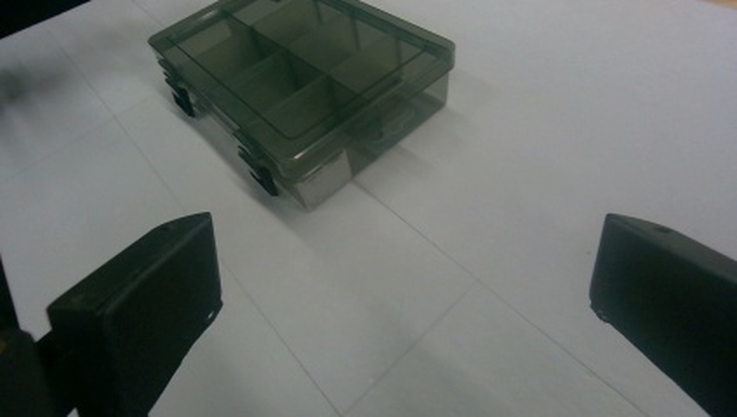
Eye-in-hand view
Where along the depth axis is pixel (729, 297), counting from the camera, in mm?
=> 62 millimeters from the camera.
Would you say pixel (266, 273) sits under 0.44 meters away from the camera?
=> yes
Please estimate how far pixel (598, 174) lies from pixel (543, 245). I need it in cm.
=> Roughly 6.2 centimeters in a straight line.
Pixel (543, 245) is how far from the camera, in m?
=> It's about 0.202 meters away.
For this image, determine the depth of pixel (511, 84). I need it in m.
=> Estimated at 0.274 meters.
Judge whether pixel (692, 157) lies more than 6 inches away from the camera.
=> yes
